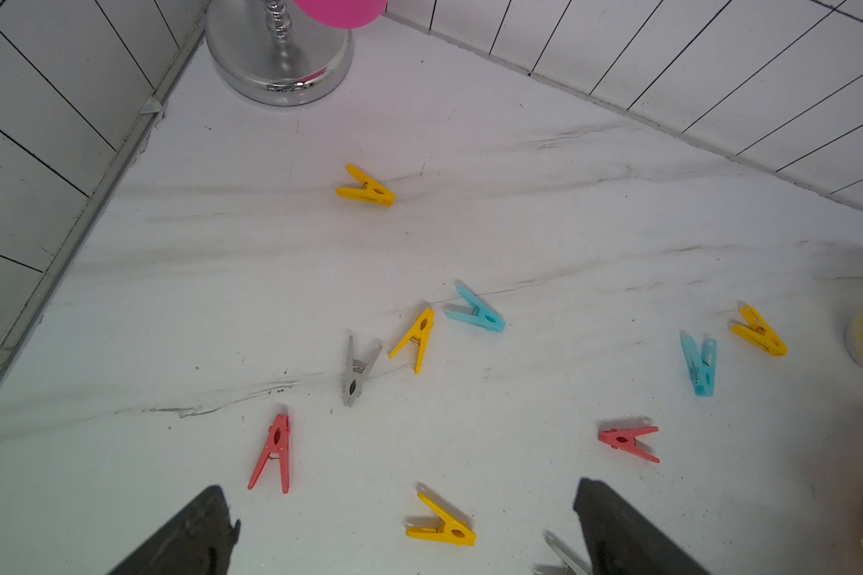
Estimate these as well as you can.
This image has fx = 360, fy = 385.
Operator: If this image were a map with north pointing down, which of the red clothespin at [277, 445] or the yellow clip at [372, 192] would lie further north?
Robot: the red clothespin
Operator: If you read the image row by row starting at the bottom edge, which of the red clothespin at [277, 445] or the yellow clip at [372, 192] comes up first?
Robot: the red clothespin
